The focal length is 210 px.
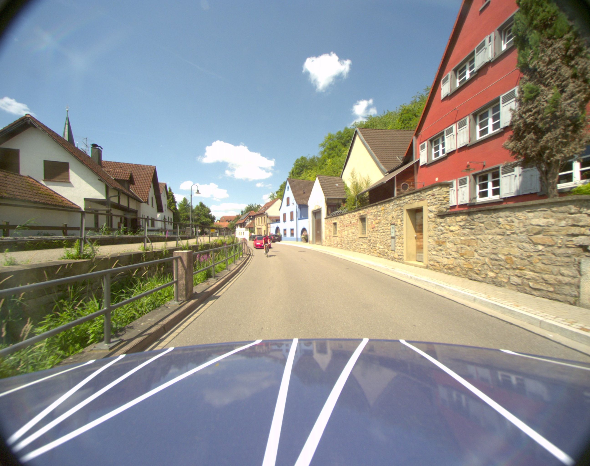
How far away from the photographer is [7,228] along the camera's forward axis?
29.8 ft

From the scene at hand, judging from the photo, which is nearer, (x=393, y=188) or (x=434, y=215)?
(x=434, y=215)

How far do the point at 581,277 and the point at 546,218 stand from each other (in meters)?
1.13

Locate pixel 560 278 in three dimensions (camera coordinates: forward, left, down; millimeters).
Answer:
(3732, -4760, 784)

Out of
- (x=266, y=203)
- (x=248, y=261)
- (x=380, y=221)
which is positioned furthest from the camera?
(x=266, y=203)

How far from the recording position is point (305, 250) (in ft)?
64.5

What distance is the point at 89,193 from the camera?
14371 mm

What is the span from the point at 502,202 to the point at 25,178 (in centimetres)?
2484

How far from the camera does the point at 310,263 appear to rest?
1149 cm

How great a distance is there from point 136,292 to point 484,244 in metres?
8.62

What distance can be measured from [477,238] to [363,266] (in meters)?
5.10

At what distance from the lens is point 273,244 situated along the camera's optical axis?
32923mm

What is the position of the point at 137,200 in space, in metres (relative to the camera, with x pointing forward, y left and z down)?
(19.30, 14.75, -3.22)

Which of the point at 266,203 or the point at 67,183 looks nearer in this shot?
the point at 67,183

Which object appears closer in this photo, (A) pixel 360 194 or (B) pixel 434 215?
(B) pixel 434 215

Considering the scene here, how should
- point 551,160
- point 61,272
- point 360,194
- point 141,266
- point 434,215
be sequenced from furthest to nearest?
1. point 360,194
2. point 434,215
3. point 141,266
4. point 551,160
5. point 61,272

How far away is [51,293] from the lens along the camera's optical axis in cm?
361

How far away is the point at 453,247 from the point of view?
20.1 feet

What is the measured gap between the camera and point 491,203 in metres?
7.81

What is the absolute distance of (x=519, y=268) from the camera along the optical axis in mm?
4384

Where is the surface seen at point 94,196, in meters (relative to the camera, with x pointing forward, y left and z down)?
(14.48, 14.07, -2.73)

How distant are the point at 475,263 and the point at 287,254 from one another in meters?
12.6

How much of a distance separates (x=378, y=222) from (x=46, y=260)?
1196cm
